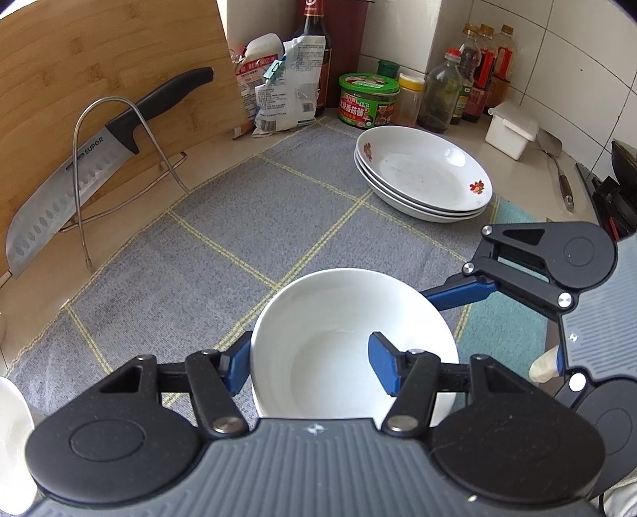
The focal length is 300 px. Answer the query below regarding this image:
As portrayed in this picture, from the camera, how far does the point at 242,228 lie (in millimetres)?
297

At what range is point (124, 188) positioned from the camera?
32.2 centimetres

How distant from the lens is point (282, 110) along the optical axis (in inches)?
15.75

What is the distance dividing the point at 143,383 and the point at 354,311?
0.127 meters

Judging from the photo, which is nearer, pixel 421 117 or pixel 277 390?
pixel 277 390

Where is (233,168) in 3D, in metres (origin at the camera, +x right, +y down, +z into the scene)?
(-0.105, -0.128, 0.359)

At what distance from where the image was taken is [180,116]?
273 millimetres

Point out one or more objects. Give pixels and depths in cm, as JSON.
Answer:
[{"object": "dark sauce bottle", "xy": [314, 28], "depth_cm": 35.4}, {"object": "green-lidded jar", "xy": [368, 102], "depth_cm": 42.0}]

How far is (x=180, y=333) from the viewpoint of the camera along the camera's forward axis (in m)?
0.219

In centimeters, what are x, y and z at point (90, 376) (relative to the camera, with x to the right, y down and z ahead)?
(-18.6, 9.0, 18.2)

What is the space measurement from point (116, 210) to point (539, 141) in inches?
37.56

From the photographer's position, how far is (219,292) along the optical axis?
0.247m

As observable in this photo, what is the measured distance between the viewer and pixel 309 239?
295mm

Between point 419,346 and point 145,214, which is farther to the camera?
point 145,214

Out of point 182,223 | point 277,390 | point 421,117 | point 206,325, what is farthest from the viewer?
point 421,117

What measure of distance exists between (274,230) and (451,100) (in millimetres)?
424

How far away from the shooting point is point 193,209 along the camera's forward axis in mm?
307

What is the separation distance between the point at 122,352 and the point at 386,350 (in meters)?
0.210
